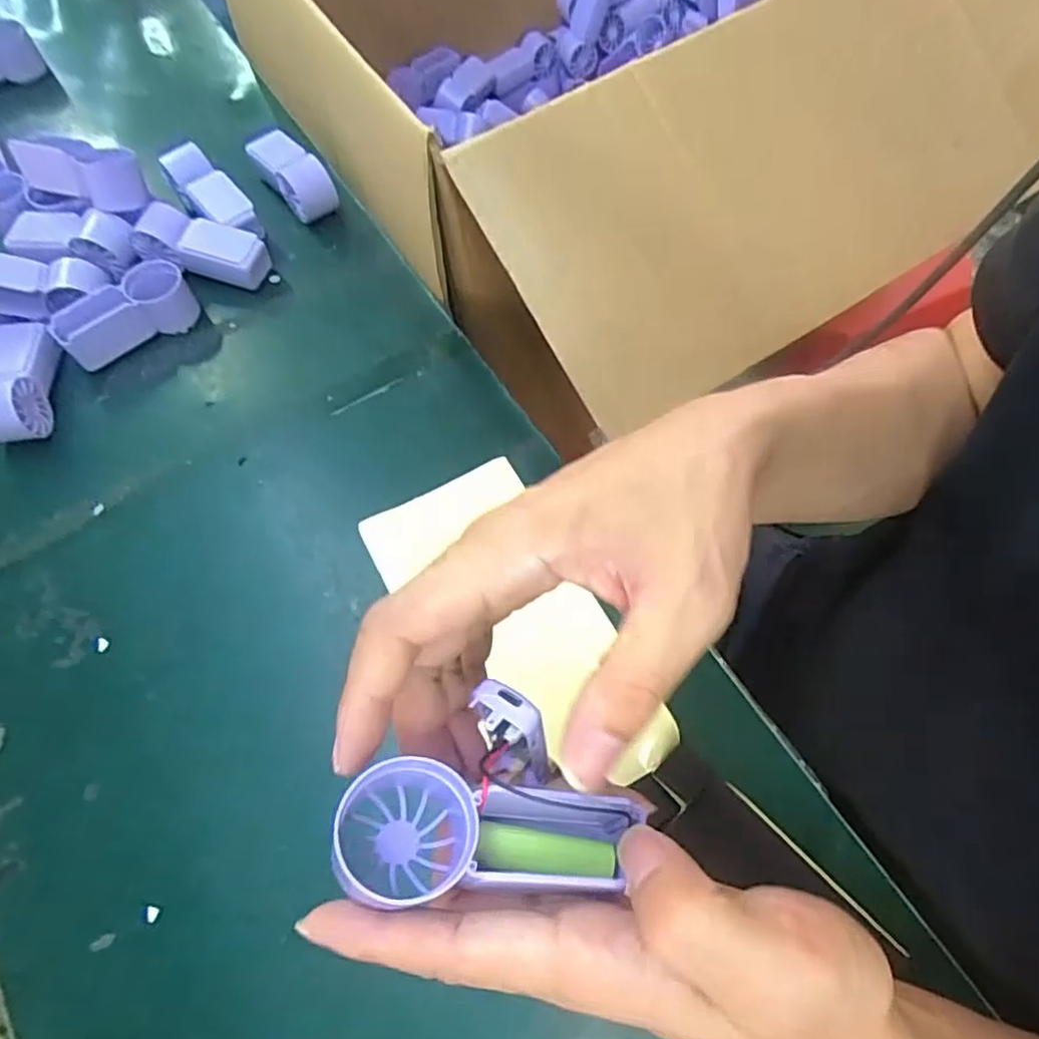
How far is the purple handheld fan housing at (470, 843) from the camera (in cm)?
20.4
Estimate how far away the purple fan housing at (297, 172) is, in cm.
54.2
